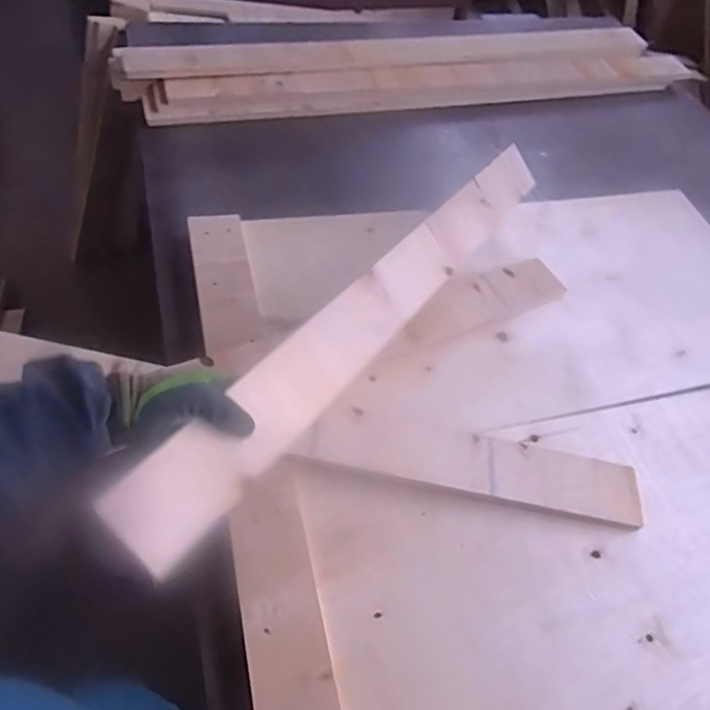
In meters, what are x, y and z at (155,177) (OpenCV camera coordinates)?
(-0.389, -0.346, 1.035)

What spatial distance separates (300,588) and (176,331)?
0.52 metres

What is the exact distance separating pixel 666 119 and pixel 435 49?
0.76 meters

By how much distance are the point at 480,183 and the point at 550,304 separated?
263 millimetres

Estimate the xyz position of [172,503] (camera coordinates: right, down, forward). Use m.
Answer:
(-0.170, 0.138, 0.495)

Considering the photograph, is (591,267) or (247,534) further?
(591,267)

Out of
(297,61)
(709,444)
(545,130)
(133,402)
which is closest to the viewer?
(133,402)

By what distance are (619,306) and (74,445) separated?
3.261ft

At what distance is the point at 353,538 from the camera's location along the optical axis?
69.9 centimetres

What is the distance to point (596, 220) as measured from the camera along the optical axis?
124.8cm

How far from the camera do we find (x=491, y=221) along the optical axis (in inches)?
37.61

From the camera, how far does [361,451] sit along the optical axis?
73.9 centimetres

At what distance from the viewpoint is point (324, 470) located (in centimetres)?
71.8

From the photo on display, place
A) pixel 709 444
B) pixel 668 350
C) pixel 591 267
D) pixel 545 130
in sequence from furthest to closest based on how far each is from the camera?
pixel 545 130
pixel 591 267
pixel 668 350
pixel 709 444

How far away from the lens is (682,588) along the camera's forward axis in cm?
74.5

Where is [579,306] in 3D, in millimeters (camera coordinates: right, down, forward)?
(431, -94, 1019)

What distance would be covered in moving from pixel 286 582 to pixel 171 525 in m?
0.23

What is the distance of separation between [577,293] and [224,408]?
0.79 meters

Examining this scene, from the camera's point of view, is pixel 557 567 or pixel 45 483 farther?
pixel 557 567

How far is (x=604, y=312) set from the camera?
103.2 cm

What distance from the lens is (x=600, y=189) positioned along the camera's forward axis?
1379 millimetres

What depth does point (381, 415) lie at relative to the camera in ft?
2.56
